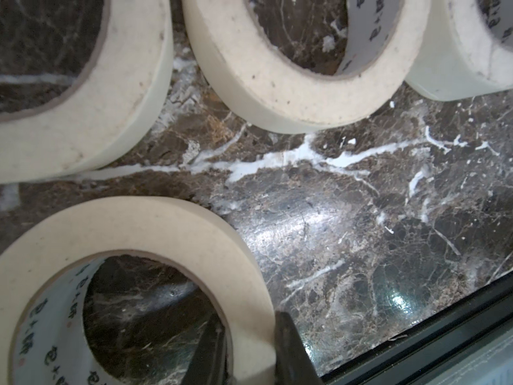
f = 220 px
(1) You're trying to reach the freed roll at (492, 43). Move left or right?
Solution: right
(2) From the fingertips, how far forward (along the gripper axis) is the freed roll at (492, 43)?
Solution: 8.1 centimetres
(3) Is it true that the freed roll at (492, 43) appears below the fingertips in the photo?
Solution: no
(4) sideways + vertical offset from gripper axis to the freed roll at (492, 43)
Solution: 13.3 centimetres to the right, 10.4 centimetres up
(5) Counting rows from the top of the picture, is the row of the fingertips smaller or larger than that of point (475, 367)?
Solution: smaller
